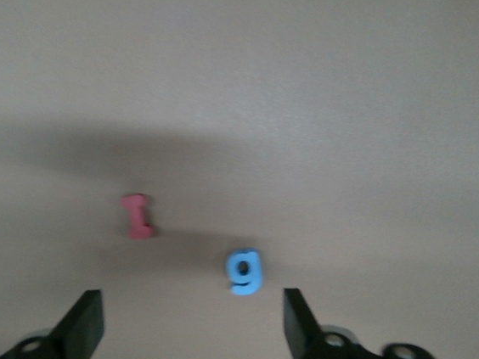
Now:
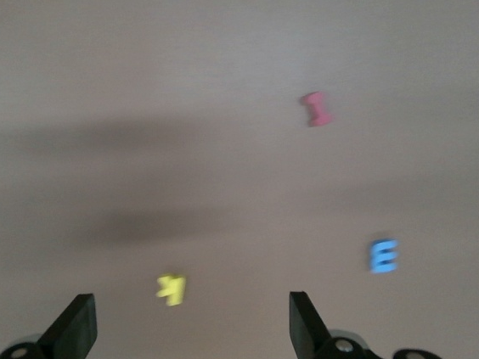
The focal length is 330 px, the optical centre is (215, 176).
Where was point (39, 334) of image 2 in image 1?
on the gripper
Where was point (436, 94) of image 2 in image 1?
[292, 237]
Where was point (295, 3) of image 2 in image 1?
[119, 83]
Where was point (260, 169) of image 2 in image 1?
[41, 283]
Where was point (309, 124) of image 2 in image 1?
[116, 239]
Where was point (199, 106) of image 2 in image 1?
out of view
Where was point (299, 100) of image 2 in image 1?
[107, 206]
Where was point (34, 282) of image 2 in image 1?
out of view
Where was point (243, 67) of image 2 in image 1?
[37, 147]
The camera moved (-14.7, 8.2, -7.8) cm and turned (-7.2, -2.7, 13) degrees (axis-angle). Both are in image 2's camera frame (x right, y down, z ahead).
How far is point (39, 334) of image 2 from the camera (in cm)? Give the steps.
Match in image 1: it moves with the camera, so can't triangulate
Estimated depth ≈ 36.2 cm
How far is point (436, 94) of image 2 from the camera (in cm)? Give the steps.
Match in image 1: (292, 237)
Lens distortion: small
Corrected for the turn = (292, 237) rotated by (7.2, 2.7, -13) degrees = (315, 175)
Shift in x = 315 - 436 = -121 px
Pixels from centre = 315 - 215 = 100 px
Depth = (focal length × move right - pixels from centre × move ahead) / shift = (330 × (-14.7) - 100 × (-7.8)) / (-121) = (-4851 - (-780)) / (-121) = -4071 / (-121) = 33.6 cm
